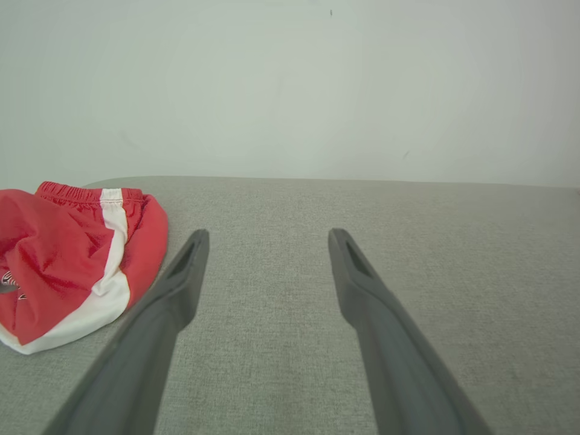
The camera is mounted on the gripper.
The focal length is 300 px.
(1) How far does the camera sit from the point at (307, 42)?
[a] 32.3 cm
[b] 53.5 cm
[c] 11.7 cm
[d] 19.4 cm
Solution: [b] 53.5 cm
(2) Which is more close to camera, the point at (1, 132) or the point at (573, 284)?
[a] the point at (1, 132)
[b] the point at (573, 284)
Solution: [b] the point at (573, 284)
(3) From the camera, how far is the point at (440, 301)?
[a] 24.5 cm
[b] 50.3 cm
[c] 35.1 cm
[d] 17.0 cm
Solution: [a] 24.5 cm
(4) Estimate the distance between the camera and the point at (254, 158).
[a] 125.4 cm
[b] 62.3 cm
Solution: [b] 62.3 cm
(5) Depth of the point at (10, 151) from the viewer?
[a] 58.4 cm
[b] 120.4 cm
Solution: [a] 58.4 cm
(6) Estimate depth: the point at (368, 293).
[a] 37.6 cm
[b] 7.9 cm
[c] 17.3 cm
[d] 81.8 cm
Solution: [b] 7.9 cm
